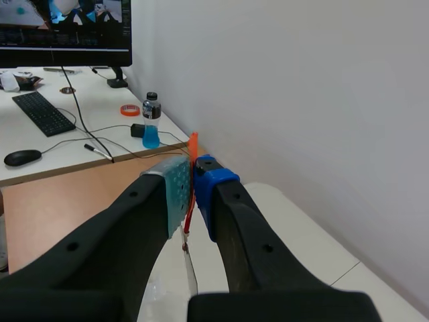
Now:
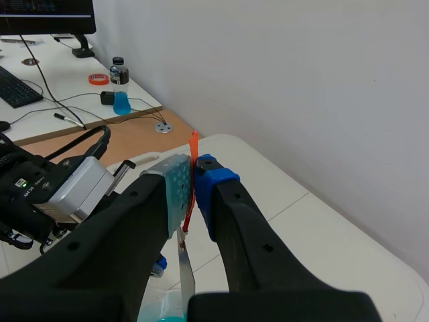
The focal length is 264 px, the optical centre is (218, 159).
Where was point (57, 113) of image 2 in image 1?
[87, 143]
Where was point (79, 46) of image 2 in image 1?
[114, 77]
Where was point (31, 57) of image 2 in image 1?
[68, 86]
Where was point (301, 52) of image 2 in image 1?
[352, 102]
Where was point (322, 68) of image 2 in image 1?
[376, 121]
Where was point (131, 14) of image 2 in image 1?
[168, 50]
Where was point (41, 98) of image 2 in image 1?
[74, 127]
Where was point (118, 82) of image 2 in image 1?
[150, 117]
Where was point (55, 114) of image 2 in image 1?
[85, 145]
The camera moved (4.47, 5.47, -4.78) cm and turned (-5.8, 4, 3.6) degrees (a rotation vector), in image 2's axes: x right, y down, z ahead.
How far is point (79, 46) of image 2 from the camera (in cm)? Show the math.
In image 1: (114, 77)
Lens distortion: small
Without the rotation = (114, 77) rotated by (5.8, -4, -3.6) degrees = (81, 51)
Disparity in y = 51 − 46 = 5 px, too small to triangulate
Estimated depth ≈ 152.3 cm
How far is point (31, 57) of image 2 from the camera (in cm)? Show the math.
In image 1: (68, 86)
Lens distortion: small
Without the rotation = (68, 86) rotated by (5.8, -4, -3.6) degrees = (31, 63)
Disparity in y = 63 − 57 = 6 px, too small to triangulate
Estimated depth ≈ 133.4 cm
